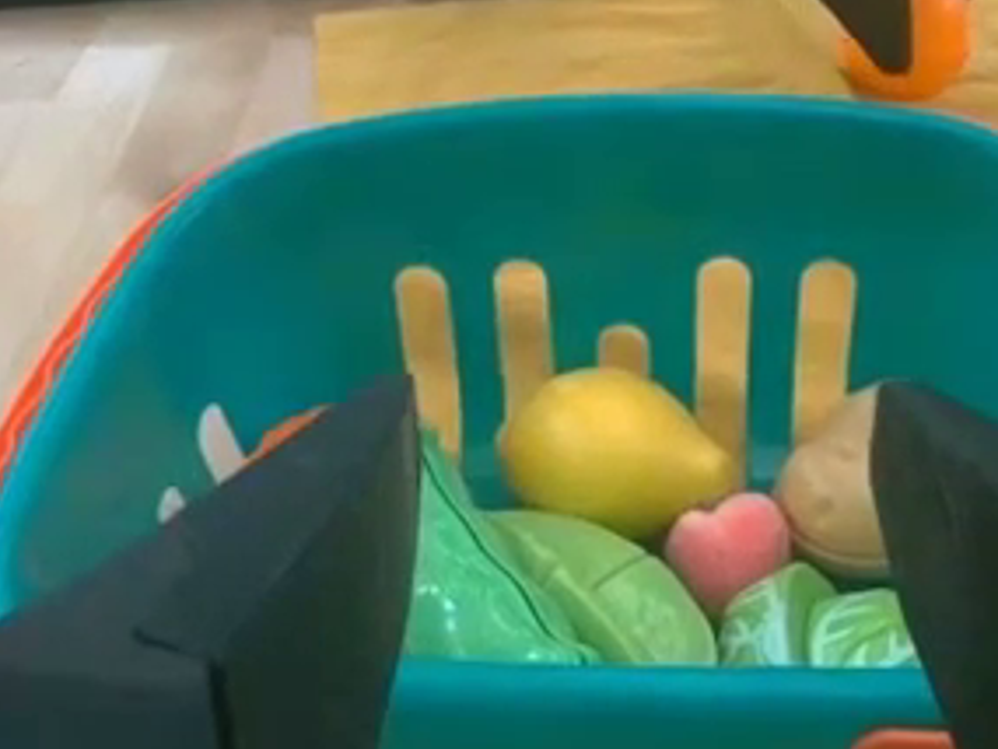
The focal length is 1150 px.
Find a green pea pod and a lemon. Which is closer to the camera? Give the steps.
Green pea pod: at (765, 621), depth ~ 23.2 cm
Lemon: at (607, 453), depth ~ 27.4 cm
Depths: 23.2 < 27.4
Closer to the camera: green pea pod
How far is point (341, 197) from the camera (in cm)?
28.1
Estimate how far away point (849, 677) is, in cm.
14.6
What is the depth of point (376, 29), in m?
0.545
